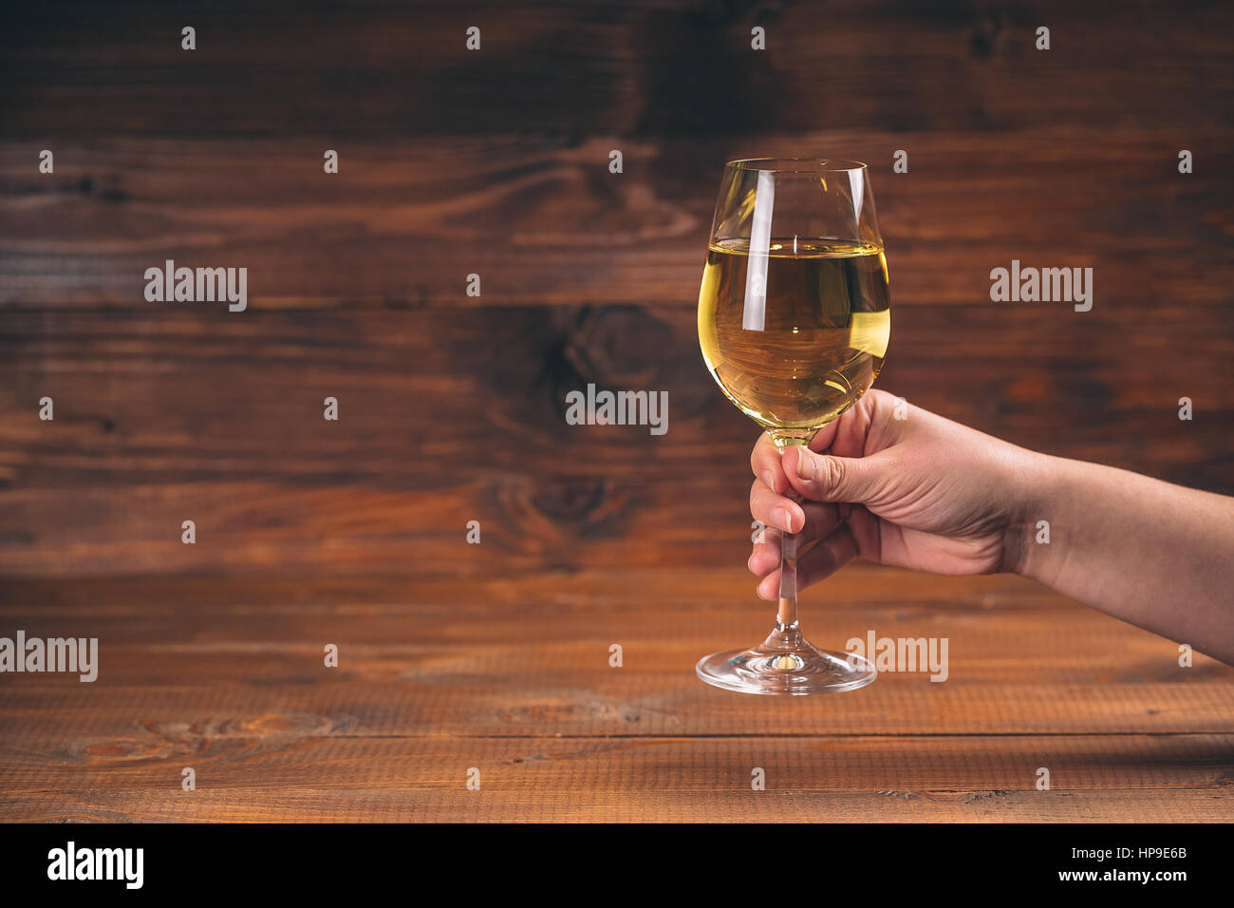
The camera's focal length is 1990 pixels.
So which is further, point <794, 117> or the wine glass?
point <794, 117>
I need to know if the glass rim is closer than 1300 millimetres to the camera. Return a boolean.
true
Where along the depth axis is the glass base, counting from the camera? Answer in mm. No need to be exact.
817 millimetres
Point <723, 459> is how far from the camera? Answer in mm. No need to be exact.
1110 millimetres
